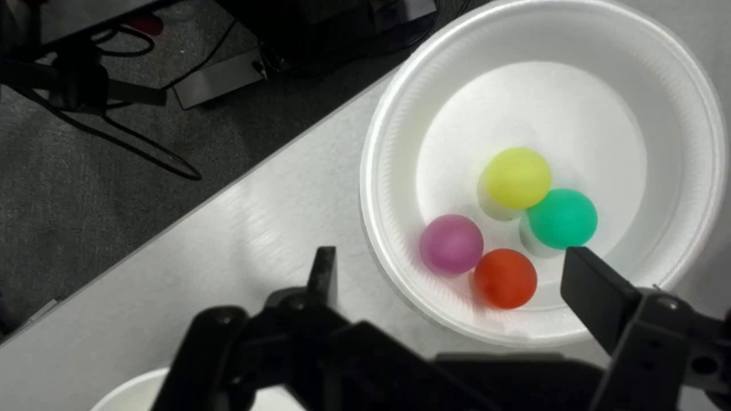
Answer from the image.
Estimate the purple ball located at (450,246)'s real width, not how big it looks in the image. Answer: Approximately 4.0 centimetres.
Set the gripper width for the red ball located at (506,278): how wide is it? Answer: Just about 3.8 centimetres.
